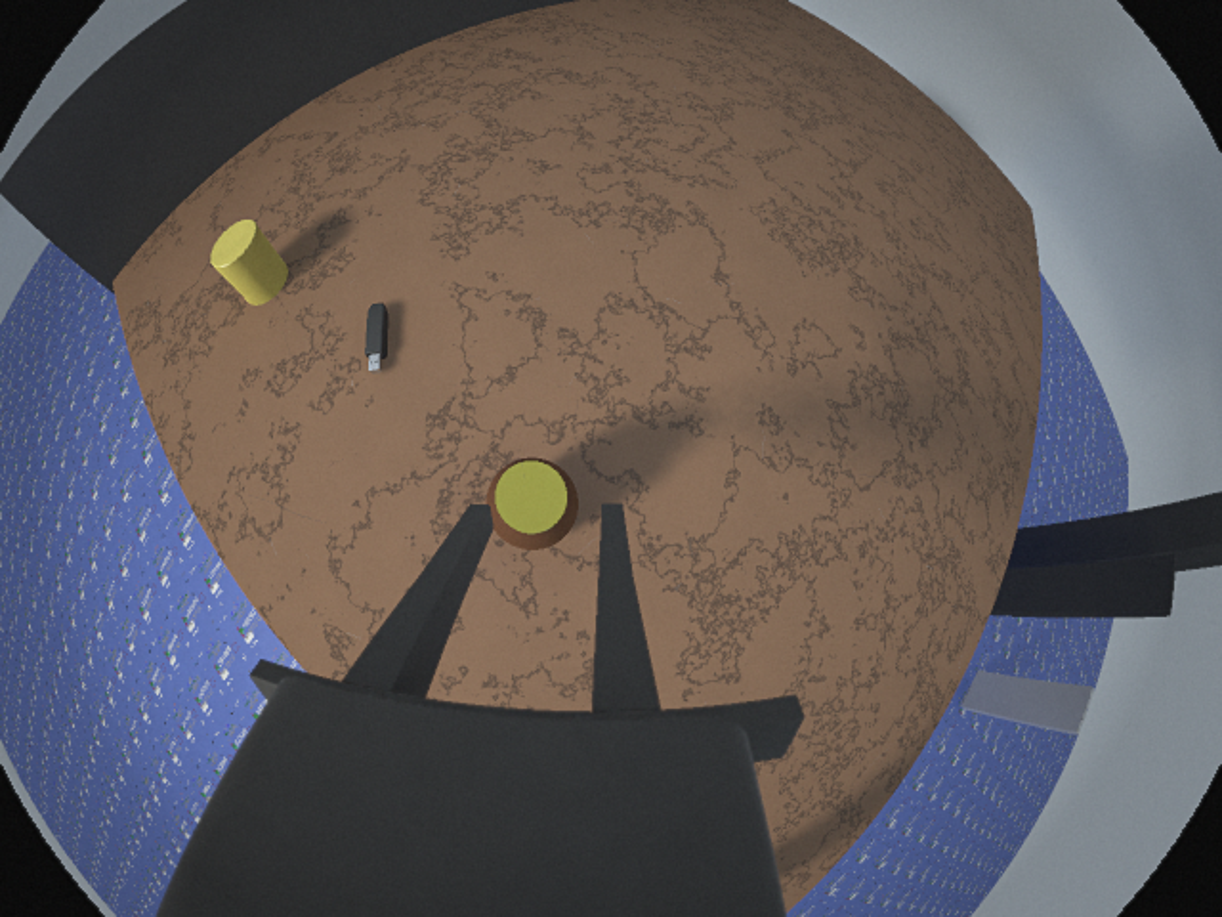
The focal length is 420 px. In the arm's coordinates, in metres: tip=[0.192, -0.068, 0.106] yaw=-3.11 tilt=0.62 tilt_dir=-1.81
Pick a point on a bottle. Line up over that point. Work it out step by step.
Bottle: at (533, 503)
Going straight down, the gripper lands at: (544, 521)
Gap right in the picture ≈ -0.005 m
Gap up in the picture ≈ 0.007 m
Picture right, in the arm's axes = (cos(yaw), sin(yaw)) = (cos(-3.11), sin(-3.11)) = (-1.000, -0.032)
Picture up, in the arm's axes = (-sin(yaw), cos(yaw)) = (0.032, -1.000)
Move = gap right · picture right + gap up · picture up = -0.005 · (-1.000, -0.032) + 0.007 · (0.032, -1.000) = (0.005, -0.007) m
New position = tip + move = (0.192, -0.068) + (0.005, -0.007) = (0.197, -0.075) m
Distance to move = √(0.005² + (-0.007)²) = 0.009 m
Already lined up (within 0.02 m)? 0.009 < 0.02, so yes
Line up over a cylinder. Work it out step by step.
Cylinder: at (249, 262)
Going straight down, the gripper lands at: (544, 521)
Gap right in the picture ≈ -0.236 m
Gap up in the picture ≈ 0.184 m
Picture right, in the arm's axes = (cos(yaw), sin(yaw)) = (cos(-3.11), sin(-3.11)) = (-1.000, -0.032)
Picture up, in the arm's axes = (-sin(yaw), cos(yaw)) = (0.032, -1.000)
Move = gap right · picture right + gap up · picture up = -0.236 · (-1.000, -0.032) + 0.184 · (0.032, -1.000) = (0.242, -0.176) m
New position = tip + move = (0.192, -0.068) + (0.242, -0.176) = (0.434, -0.244) m
Distance to move = √(0.242² + (-0.176)²) = 0.299 m
Already lined up (within 0.02 m)? 0.299 ≥ 0.02, so no
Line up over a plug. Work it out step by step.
Plug: at (377, 337)
Going straight down, the gripper lands at: (544, 521)
Gap right in the picture ≈ -0.120 m
Gap up in the picture ≈ 0.128 m
Picture right, in the arm's axes = (cos(yaw), sin(yaw)) = (cos(-3.11), sin(-3.11)) = (-1.000, -0.032)
Picture up, in the arm's axes = (-sin(yaw), cos(yaw)) = (0.032, -1.000)
Move = gap right · picture right + gap up · picture up = -0.120 · (-1.000, -0.032) + 0.128 · (0.032, -1.000) = (0.124, -0.124) m
New position = tip + move = (0.192, -0.068) + (0.124, -0.124) = (0.316, -0.192) m
Distance to move = √(0.124² + (-0.124)²) = 0.175 m
Already lined up (within 0.02 m)? 0.175 ≥ 0.02, so no
